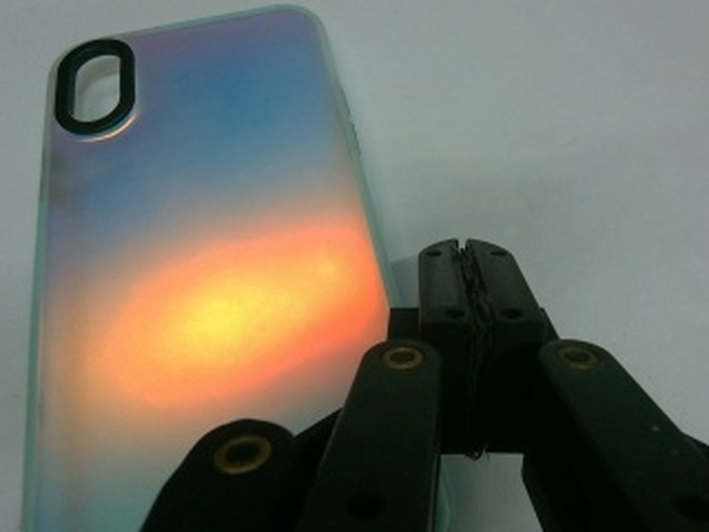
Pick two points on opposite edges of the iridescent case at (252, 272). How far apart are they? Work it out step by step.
True span ~ 8.1 cm
Opposite edges: (38, 263), (381, 279)
Span in the image = sqrt((381 - 38)**2 + (279 - 263)**2) = 343 px
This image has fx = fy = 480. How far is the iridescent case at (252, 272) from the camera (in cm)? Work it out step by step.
Distance from the camera = focal length * true span / span in the image = 480 * 8.1 / 343 = 11.3 cm
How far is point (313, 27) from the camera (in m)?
0.142
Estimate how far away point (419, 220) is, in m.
0.120
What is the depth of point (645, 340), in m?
0.110
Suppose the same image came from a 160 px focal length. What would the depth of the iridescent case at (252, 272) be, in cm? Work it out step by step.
Distance from the camera = focal length * true span / span in the image = 160 * 8.1 / 343 = 3.8 cm
